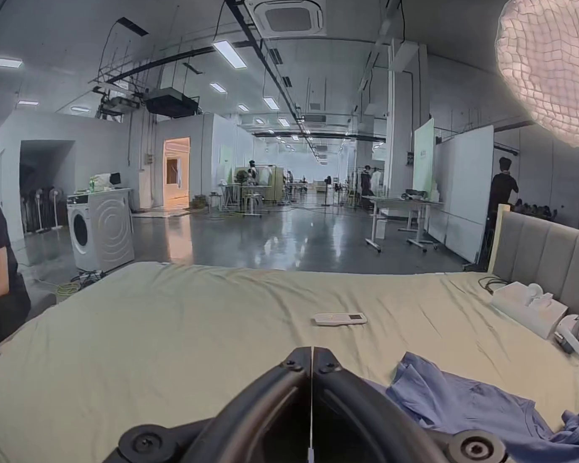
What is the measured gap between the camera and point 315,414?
7.8cm

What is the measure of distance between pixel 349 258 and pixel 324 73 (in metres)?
6.153

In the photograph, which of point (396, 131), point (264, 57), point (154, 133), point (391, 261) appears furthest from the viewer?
point (154, 133)

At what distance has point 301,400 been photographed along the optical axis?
0.077 m

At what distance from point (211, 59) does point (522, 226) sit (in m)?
7.482

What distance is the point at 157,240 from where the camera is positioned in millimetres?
3690

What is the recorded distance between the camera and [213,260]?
2.826 metres

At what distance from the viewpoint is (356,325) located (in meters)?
0.643

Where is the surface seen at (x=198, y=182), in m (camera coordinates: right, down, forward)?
(-2.762, -1.485, 6.859)

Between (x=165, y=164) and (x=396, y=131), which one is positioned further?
(x=165, y=164)

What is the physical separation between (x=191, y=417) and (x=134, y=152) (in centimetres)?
780.2

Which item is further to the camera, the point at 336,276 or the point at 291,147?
the point at 291,147

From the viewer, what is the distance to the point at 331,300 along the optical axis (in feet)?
2.609

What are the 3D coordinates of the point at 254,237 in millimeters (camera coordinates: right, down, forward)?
(-582, 90, 3932)

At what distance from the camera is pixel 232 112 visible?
726.4 cm

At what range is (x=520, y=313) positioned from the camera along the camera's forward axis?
51.3 cm

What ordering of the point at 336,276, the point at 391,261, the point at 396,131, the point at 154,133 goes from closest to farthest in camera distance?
the point at 336,276
the point at 391,261
the point at 396,131
the point at 154,133

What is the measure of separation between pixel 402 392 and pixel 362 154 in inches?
279.29

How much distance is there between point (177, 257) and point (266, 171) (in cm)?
453.8

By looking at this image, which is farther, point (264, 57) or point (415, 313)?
point (264, 57)

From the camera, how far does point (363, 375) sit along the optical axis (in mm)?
442

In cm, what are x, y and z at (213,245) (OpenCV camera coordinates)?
(-114.9, 19.4, 348.9)

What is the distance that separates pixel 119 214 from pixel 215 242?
1638 millimetres
